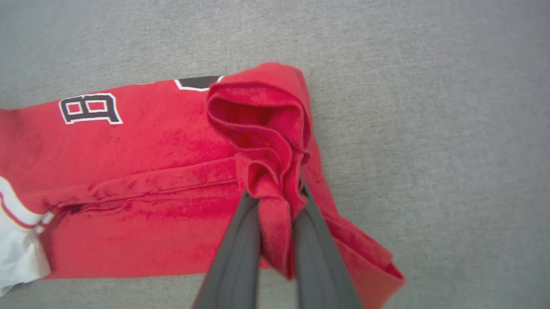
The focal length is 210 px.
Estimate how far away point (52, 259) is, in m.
0.160
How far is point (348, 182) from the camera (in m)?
0.144
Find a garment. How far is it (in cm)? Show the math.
Pixel: (132, 160)
Edge pixels: (197, 272), (208, 76)
Apparent size = sqrt((208 - 197)^2 + (272 - 76)^2) = 196 px
Physical size: about 14.6 cm
Depth = focal length * physical size / apparent size = 210 * 14.6 / 196 = 15.6 cm
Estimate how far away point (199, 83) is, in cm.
16.5
